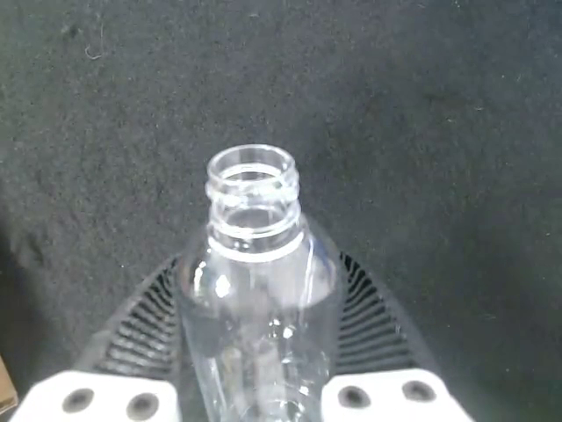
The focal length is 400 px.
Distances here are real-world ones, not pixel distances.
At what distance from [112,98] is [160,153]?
0.042m

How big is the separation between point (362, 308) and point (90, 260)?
0.159 meters

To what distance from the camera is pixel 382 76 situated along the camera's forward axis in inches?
7.91

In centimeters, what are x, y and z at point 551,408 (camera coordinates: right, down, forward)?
(12.3, 9.0, 17.5)

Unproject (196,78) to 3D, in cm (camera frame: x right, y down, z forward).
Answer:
(-4.2, -6.8, 21.3)

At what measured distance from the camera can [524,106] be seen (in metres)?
0.191

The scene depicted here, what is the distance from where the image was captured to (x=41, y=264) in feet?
0.698

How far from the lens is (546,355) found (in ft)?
0.584

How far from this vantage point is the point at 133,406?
76 mm

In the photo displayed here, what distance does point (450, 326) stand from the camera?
0.605 feet

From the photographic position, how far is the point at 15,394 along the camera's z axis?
20.2 cm

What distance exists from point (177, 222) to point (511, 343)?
0.168 meters

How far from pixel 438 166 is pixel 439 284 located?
0.056 metres

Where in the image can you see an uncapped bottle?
[255, 207]

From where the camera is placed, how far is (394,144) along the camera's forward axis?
197 millimetres
